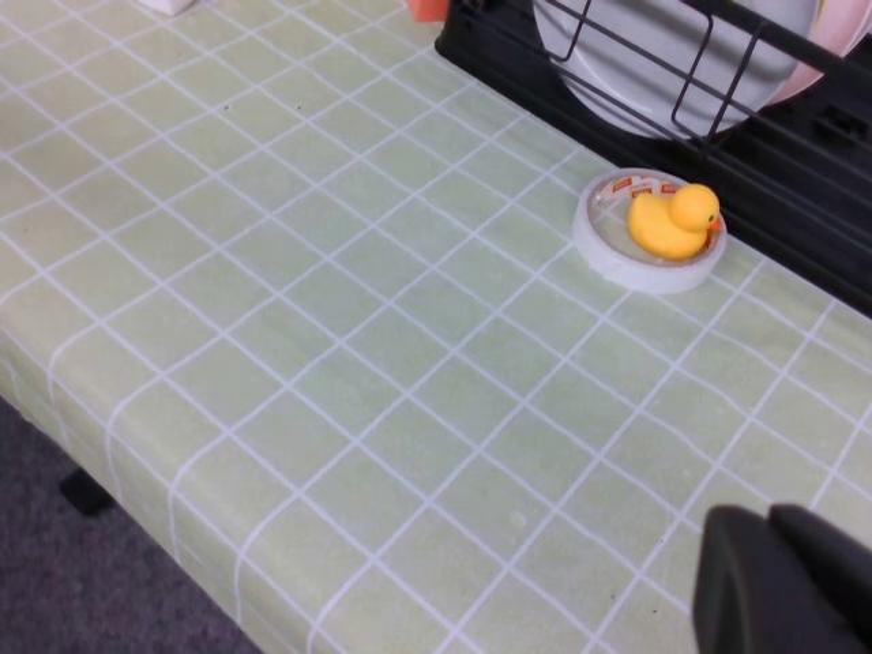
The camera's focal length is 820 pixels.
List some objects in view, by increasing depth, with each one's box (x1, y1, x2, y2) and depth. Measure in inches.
1. white tape roll: [572, 169, 728, 294]; 19.5 in
2. yellow rubber duck: [628, 184, 723, 260]; 20.0 in
3. white plate: [534, 0, 819, 138]; 20.8 in
4. black dish rack: [436, 0, 872, 316]; 21.3 in
5. black plastic object: [59, 467, 114, 516]; 43.2 in

